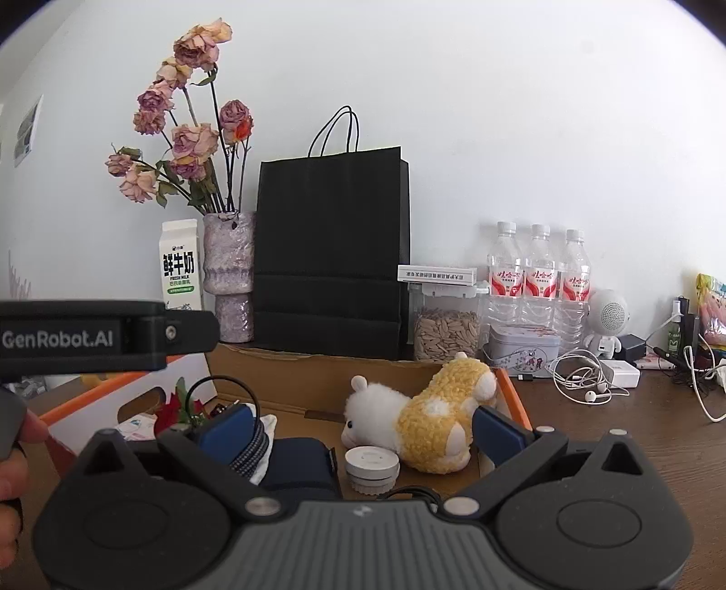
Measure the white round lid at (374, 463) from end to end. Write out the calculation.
Physical size ≈ 3.9 cm
Endpoints: (345, 463), (399, 463)
Apparent size = 399 - 345 = 54 px
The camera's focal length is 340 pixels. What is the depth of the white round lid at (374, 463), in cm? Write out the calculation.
Depth = focal length * physical size / apparent size = 340 * 3.9 / 54 = 24.6 cm
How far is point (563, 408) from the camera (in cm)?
35.0
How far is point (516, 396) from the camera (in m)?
0.231
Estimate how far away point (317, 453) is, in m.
0.236
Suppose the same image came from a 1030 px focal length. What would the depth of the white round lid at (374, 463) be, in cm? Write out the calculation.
Depth = focal length * physical size / apparent size = 1030 * 3.9 / 54 = 74.4 cm
